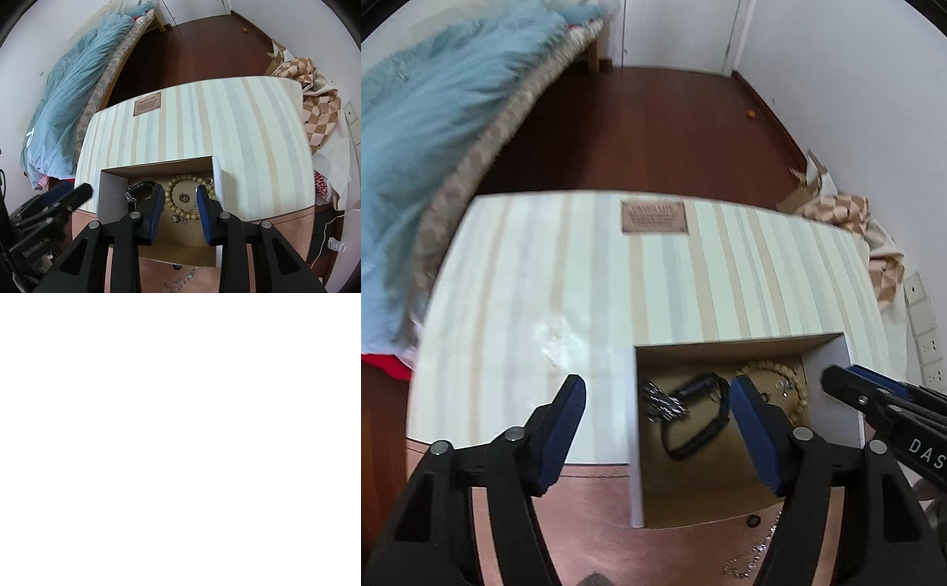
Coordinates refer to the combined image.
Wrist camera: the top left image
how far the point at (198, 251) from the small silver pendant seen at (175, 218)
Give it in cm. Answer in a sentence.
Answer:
Between the point at (198, 251) and the small silver pendant seen at (175, 218), the distance is 6.4cm.
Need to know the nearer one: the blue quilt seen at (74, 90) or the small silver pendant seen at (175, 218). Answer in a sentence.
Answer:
Between the blue quilt seen at (74, 90) and the small silver pendant seen at (175, 218), the one that comes first in depth is the small silver pendant.
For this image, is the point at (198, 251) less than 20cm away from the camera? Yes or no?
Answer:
Yes
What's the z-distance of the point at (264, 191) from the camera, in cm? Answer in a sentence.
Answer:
Measured from the camera, the point at (264, 191) is 16.7cm away.
